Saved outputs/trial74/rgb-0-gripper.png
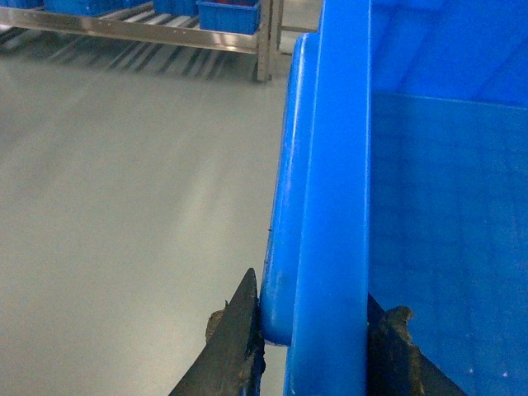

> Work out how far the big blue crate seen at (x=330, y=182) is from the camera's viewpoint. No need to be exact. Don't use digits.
Seventy-eight millimetres
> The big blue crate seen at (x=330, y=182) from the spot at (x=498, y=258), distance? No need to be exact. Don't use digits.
Two hundred twenty-five millimetres
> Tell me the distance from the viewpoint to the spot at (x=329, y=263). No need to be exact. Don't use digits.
Seventy-three millimetres
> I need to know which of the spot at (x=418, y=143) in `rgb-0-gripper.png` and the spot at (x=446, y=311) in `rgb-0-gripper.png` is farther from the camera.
The spot at (x=418, y=143) in `rgb-0-gripper.png`
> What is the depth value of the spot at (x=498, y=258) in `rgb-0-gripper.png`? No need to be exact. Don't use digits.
Two hundred thirty-nine millimetres
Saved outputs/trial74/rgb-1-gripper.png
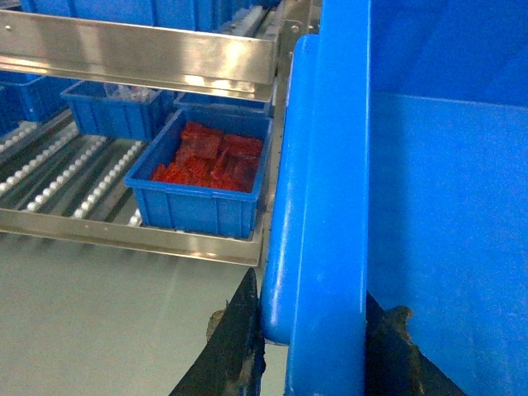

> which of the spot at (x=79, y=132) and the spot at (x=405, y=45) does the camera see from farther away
The spot at (x=79, y=132)
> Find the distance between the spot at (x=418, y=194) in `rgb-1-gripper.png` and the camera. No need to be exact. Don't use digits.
Two hundred fifty-six millimetres
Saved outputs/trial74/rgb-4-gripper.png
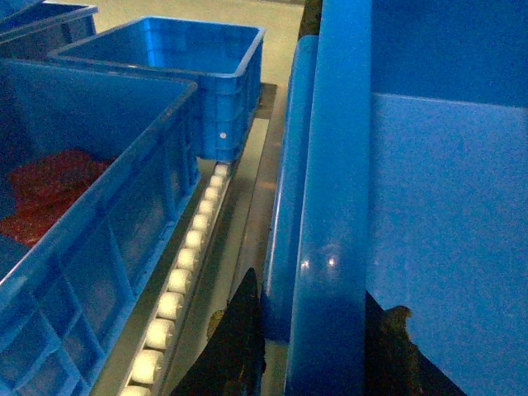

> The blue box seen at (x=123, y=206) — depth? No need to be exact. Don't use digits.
Three hundred twenty-six millimetres
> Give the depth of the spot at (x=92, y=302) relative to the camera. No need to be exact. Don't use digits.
Two hundred ninety-three millimetres
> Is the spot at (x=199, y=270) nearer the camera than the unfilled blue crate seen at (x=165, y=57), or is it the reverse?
The spot at (x=199, y=270)
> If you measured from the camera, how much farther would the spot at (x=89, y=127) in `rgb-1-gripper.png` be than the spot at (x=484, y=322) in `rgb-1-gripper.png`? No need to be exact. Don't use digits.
One thousand six millimetres
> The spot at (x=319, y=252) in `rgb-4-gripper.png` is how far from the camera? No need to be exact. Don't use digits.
Seventy-three millimetres
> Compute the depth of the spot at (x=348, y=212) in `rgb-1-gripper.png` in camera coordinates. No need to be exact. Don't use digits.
Seventy-eight millimetres
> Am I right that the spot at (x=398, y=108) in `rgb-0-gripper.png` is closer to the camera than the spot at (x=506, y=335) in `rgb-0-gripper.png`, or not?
No
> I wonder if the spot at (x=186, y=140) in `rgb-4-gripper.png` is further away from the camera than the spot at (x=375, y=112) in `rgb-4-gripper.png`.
Yes
